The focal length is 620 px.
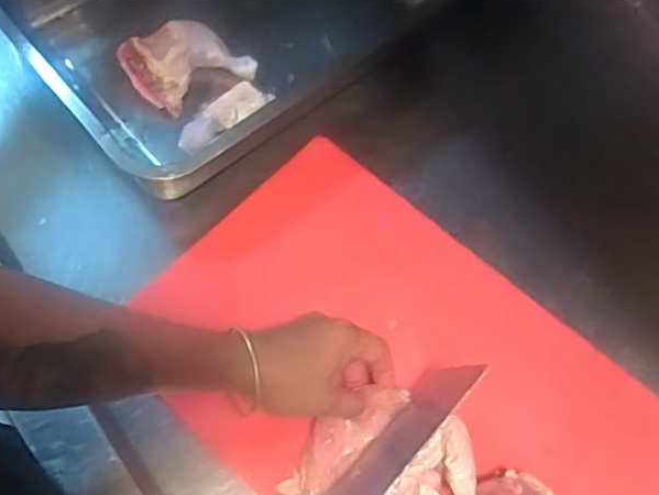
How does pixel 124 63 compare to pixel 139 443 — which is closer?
pixel 139 443

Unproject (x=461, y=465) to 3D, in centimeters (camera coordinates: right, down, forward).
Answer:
(9.6, 16.7, 48.4)

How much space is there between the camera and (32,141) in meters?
0.593

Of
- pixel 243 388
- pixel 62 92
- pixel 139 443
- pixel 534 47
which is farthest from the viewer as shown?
pixel 534 47

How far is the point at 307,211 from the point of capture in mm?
606

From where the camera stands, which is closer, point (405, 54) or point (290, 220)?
point (290, 220)

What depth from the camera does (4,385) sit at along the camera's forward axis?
363 mm

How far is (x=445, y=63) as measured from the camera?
680 millimetres

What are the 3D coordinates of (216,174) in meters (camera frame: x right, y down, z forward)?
(-0.122, -0.075, 0.648)

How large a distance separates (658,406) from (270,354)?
0.351 m

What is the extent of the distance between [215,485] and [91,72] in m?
0.494

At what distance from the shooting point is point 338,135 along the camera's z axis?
0.711m

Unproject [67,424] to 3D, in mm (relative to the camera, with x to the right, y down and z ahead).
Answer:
(-233, 156, 510)

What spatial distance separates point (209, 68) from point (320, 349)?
0.390 m

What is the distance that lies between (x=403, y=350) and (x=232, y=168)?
0.848 ft

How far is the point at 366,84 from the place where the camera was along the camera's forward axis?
693 mm

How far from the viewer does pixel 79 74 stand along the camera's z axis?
72.4 centimetres

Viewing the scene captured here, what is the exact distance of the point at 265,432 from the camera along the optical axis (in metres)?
0.537

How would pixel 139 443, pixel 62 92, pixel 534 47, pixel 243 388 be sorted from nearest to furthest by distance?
pixel 243 388, pixel 139 443, pixel 62 92, pixel 534 47

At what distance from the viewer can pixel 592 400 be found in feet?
1.939

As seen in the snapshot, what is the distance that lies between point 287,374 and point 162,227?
0.251m

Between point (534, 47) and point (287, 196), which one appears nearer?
point (287, 196)

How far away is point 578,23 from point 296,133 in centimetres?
27.8
